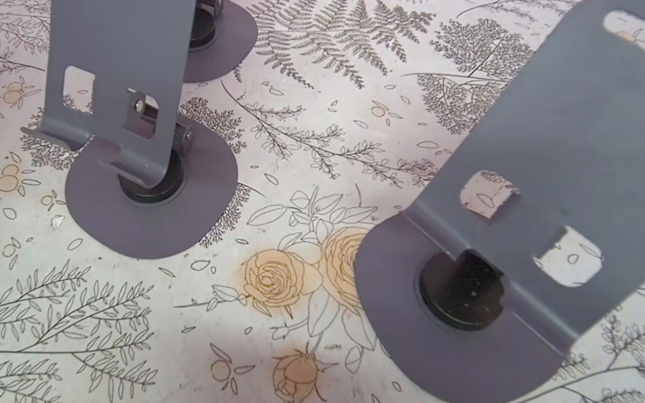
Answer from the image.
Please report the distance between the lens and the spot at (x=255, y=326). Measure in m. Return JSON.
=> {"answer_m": 0.188}
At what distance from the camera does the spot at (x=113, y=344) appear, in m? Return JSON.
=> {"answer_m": 0.172}
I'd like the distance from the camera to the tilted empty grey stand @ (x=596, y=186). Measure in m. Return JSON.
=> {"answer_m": 0.147}
